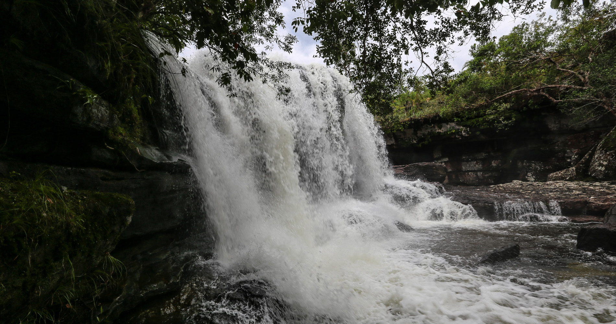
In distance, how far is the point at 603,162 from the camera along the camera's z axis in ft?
32.8

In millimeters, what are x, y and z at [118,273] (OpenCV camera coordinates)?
(-2212, 1309, 2904)

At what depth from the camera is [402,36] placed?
4520mm

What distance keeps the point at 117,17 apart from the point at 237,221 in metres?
4.09

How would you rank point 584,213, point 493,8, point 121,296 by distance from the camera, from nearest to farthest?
1. point 121,296
2. point 493,8
3. point 584,213

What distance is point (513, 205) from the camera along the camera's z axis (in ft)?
29.0

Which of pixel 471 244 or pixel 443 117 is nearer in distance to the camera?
pixel 471 244

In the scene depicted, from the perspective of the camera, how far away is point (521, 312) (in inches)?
130

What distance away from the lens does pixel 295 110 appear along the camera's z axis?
9695mm

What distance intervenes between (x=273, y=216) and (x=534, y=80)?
1398cm

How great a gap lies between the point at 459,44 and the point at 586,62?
10.8 meters

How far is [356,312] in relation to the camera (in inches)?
140

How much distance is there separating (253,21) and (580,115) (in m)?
13.8

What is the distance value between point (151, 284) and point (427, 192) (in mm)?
11021

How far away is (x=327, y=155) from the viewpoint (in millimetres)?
10812

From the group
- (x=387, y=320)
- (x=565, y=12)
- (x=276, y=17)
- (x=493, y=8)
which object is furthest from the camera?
(x=565, y=12)

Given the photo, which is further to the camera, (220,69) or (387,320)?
(220,69)

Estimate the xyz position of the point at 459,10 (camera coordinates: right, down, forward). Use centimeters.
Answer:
(194, -194, 317)

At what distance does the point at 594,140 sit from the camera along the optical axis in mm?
11250

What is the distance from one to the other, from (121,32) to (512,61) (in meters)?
15.1

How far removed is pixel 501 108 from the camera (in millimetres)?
12172

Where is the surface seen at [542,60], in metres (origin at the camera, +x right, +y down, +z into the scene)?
(10.61, -4.59, 11.23)
